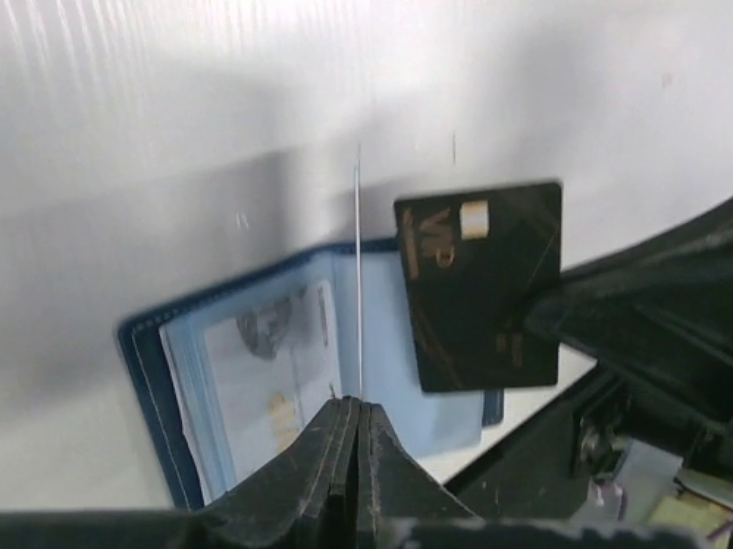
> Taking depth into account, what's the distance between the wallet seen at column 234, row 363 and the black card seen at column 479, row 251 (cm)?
9.3 centimeters.
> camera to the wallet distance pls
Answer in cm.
20.0 centimeters.
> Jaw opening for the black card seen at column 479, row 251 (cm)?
5.2 centimeters.
